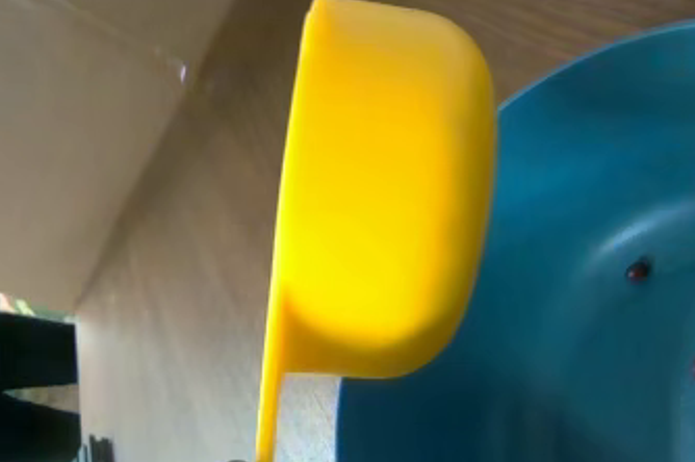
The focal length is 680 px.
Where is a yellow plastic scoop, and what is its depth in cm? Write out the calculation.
Position in the image: (390, 140)
Endpoints: (276, 243), (476, 272)
Size in the image = √((476 - 276)² + (272 - 243)²) = 202 px
Real size ≈ 2.9 cm
Depth = focal length · real size / size in the image = 680 · 2.9 / 202 = 9.8 cm
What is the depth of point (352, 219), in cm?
9.2
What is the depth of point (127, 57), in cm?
88.3
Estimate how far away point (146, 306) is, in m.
0.732
